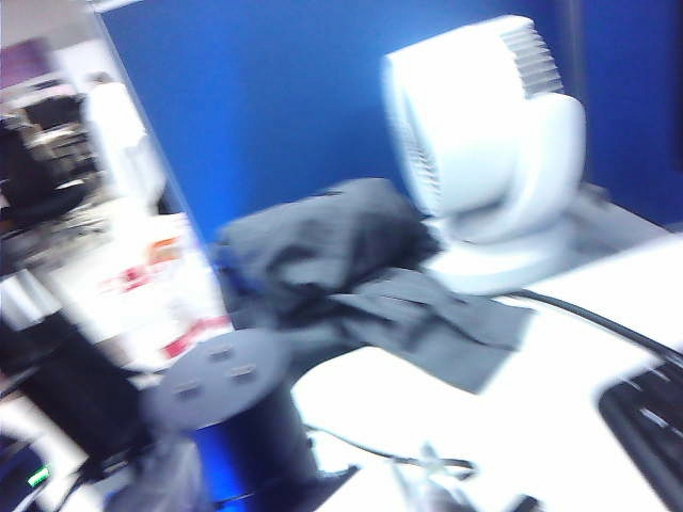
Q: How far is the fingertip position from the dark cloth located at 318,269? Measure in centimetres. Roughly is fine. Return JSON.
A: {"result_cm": 40}
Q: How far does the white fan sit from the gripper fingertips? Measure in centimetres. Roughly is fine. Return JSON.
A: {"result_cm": 43}
